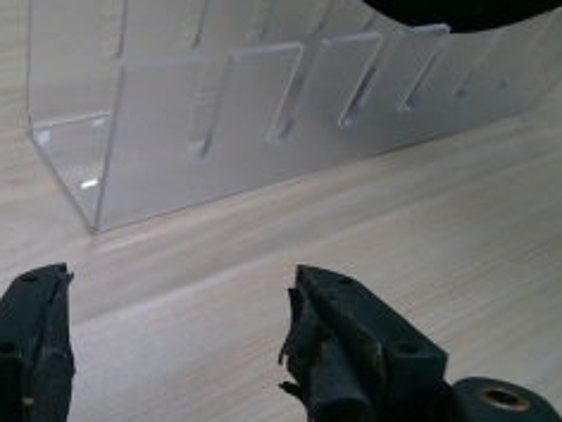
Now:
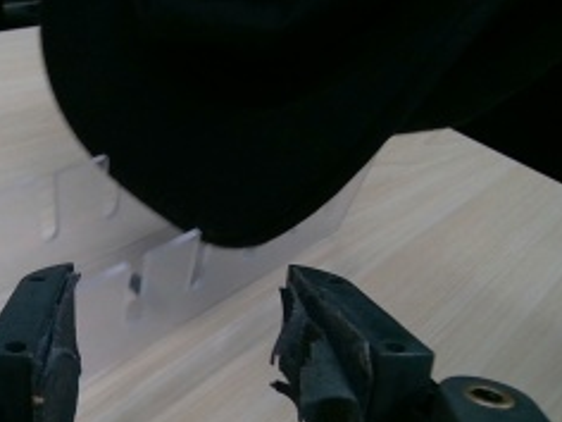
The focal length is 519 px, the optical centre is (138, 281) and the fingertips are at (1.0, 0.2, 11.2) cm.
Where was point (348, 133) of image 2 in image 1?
out of view
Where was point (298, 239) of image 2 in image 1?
[480, 112]
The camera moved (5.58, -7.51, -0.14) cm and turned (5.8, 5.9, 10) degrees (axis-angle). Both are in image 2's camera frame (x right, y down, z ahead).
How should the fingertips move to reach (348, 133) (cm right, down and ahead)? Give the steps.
Match in image 1: out of view, so can't triangulate
Estimated depth ≈ 16.1 cm
Right of the camera = (x − centre x) × depth ÷ focal length = (348 − 138) × 16.1 ÷ 519 = 6.5 cm
Down from the camera = (y − centre y) × depth ÷ focal length = (133 − 281) × 16.1 ÷ 519 = -4.6 cm
From the fingertips = (right, down, depth) − fingertips = (6.5, -4.6, 16.1) − (1.0, 0.2, 11.2) = (5.5, -4.8, 4.9) cm
Between the fingers? no
